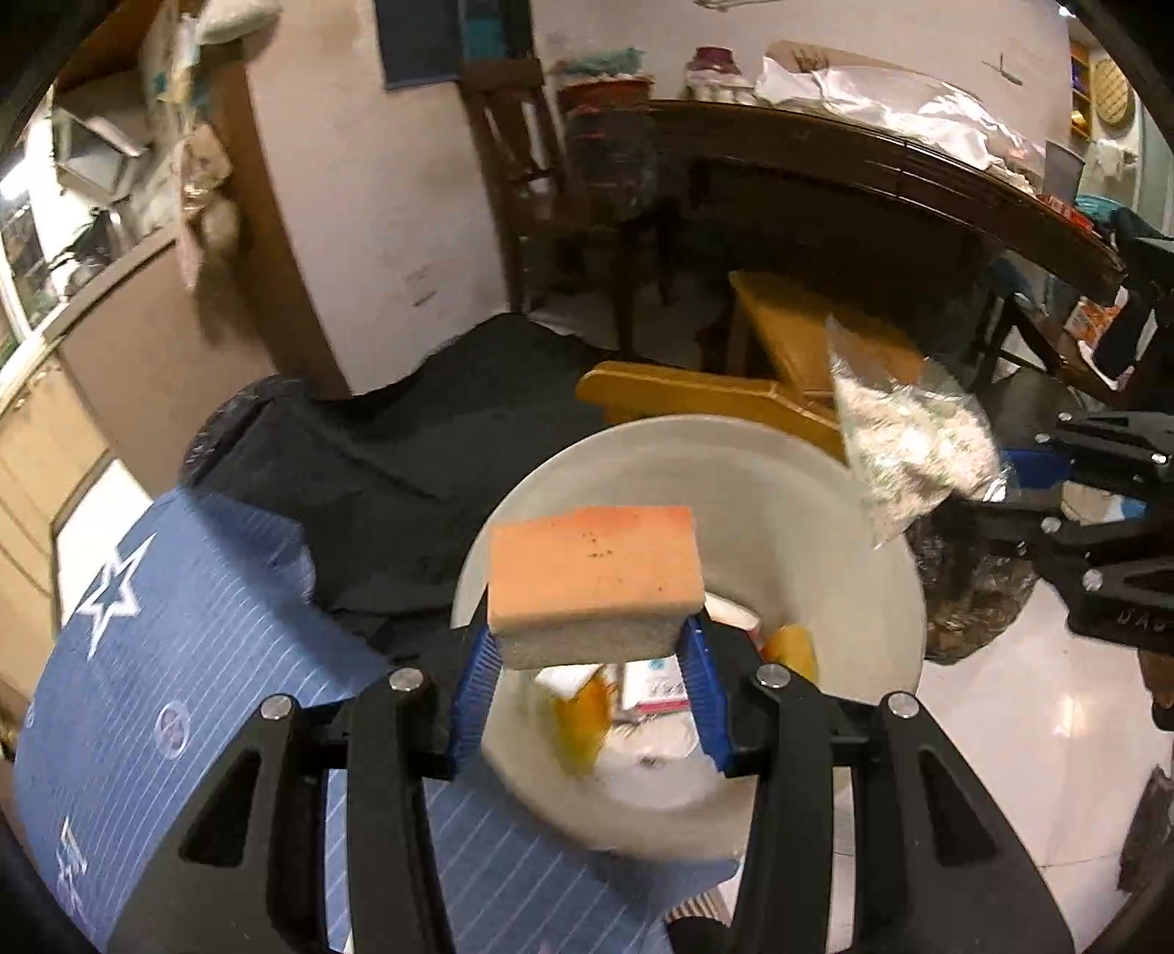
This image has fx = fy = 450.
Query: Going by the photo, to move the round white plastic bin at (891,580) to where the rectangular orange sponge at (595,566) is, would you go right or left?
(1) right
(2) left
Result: (2) left
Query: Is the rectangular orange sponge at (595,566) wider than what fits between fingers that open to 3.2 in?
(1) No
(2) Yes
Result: (1) No
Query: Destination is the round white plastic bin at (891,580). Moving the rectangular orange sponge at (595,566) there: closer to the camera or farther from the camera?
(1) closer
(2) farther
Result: (2) farther
